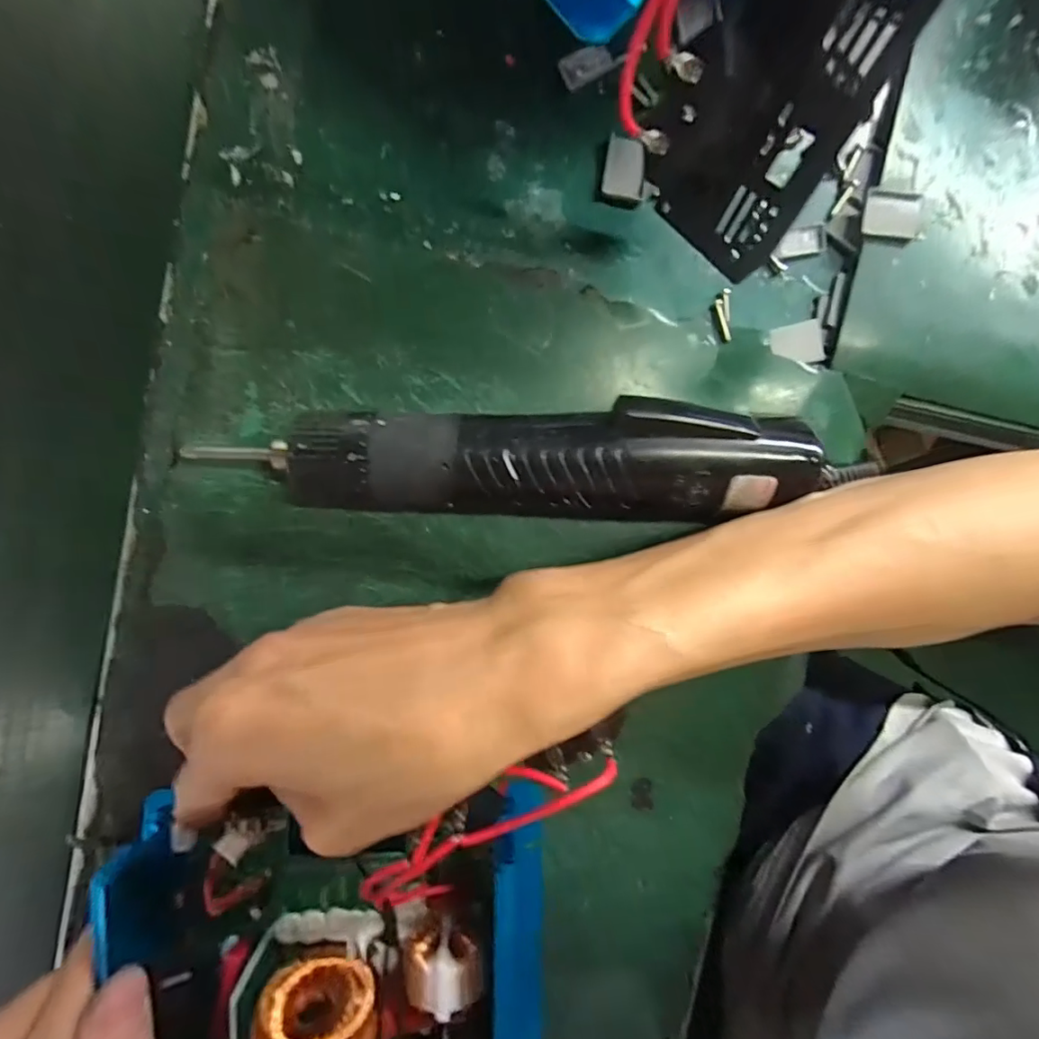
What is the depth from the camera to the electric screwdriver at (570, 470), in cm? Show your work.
Edge pixels: (198, 447), (874, 475)
Actual size across the line of sight ≈ 26.2 cm
Apparent size = √((874 − 198)² + (475 − 447)²) = 677 px
Focal length ≈ 520 px
Depth = focal length × actual size / apparent size = 520 × 26.2 / 677 = 20.1 cm
